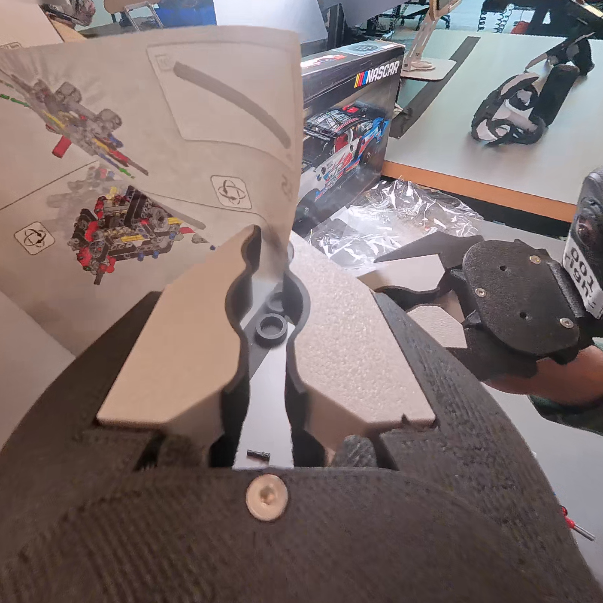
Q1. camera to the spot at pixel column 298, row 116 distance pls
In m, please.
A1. approx. 0.100 metres

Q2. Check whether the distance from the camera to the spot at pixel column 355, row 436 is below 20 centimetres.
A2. yes

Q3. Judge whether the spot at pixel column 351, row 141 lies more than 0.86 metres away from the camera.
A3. no

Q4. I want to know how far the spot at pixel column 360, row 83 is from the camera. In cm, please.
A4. approx. 46.9 centimetres

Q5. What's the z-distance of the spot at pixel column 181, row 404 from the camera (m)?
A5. approx. 0.068 metres

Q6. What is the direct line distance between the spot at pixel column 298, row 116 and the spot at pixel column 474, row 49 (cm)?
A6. approx. 148.9 centimetres

